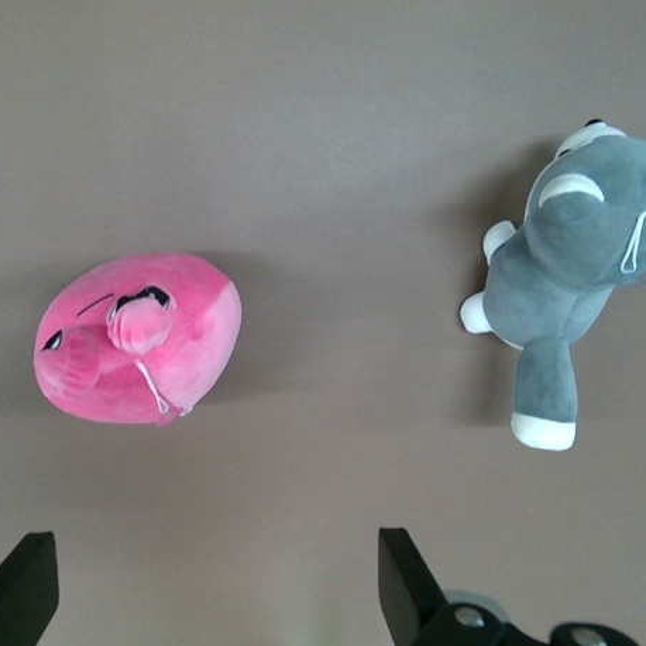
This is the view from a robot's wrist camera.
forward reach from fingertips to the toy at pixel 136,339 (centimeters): 21.4
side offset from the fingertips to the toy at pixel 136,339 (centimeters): left by 6.8
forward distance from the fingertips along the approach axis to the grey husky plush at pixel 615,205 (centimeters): 23.3
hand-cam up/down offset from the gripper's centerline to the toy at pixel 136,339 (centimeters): up by 3.6
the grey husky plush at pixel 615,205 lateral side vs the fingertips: right
